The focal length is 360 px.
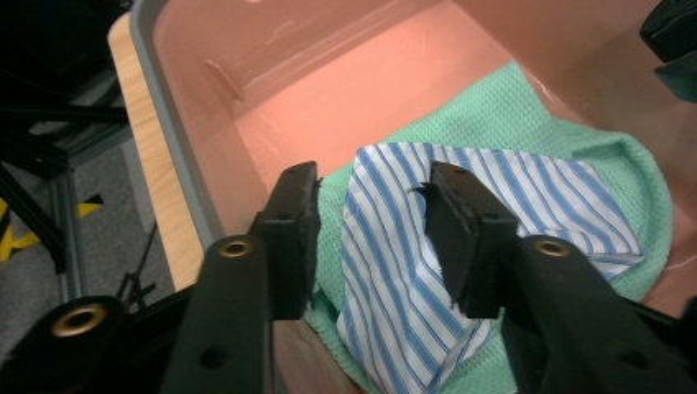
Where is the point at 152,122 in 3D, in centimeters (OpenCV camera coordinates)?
(-14.4, -5.5, 26.2)

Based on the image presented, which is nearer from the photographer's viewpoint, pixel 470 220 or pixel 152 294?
pixel 470 220

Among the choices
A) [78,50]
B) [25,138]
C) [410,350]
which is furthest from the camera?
[78,50]

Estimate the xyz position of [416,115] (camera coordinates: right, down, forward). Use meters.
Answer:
(0.043, -0.049, 0.217)

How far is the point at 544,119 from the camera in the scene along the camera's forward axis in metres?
0.169

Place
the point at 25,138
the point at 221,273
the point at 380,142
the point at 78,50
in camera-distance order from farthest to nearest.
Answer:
the point at 78,50 → the point at 25,138 → the point at 380,142 → the point at 221,273

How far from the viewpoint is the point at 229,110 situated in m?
0.241

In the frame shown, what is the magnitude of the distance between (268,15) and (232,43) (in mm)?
29

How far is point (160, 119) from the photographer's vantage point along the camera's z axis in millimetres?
142

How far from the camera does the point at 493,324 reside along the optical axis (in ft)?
0.495

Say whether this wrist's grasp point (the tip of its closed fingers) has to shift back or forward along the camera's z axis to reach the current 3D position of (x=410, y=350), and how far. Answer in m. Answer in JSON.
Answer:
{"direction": "forward", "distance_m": 0.025}

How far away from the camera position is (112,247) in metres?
1.025

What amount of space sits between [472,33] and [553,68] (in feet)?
0.195

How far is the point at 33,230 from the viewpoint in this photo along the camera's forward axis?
0.981 meters

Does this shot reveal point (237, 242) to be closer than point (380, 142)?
Yes

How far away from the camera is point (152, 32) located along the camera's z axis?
0.581 ft

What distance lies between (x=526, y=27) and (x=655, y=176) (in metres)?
0.103

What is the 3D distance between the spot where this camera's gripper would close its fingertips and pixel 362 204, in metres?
0.040

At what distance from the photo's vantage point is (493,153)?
0.549 feet

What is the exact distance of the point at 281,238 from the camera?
0.256 feet

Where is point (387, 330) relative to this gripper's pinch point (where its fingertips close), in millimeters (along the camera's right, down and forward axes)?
(5, 47, 30)

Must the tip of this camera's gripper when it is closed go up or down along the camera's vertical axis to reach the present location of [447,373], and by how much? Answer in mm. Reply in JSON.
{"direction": "down", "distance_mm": 64}

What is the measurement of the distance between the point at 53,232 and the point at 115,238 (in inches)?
6.78

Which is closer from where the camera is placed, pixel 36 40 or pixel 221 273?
pixel 221 273

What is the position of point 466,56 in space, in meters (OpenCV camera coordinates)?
(0.076, -0.089, 0.226)

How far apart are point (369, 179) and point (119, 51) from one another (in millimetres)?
277

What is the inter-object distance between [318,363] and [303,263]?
8.2 centimetres
